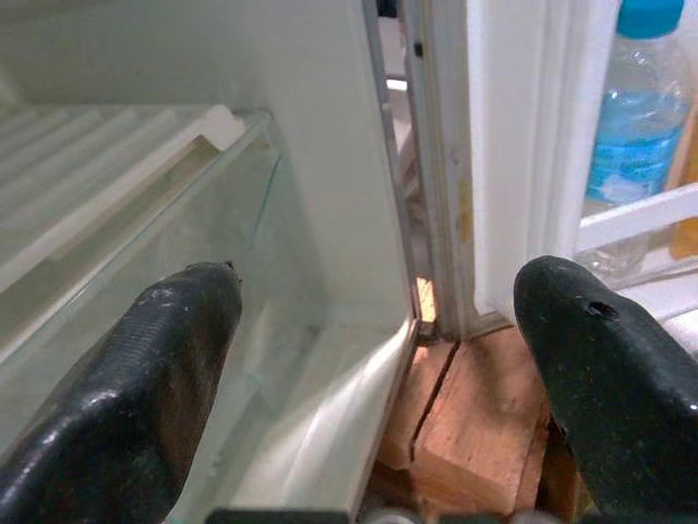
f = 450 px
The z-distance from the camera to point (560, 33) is 191 millimetres.
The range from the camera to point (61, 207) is 195 millimetres.
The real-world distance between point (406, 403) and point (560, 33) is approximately 324 millimetres.
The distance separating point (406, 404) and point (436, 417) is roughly 30 millimetres.
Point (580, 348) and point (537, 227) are 209 millimetres apart.
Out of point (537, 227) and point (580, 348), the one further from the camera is point (537, 227).
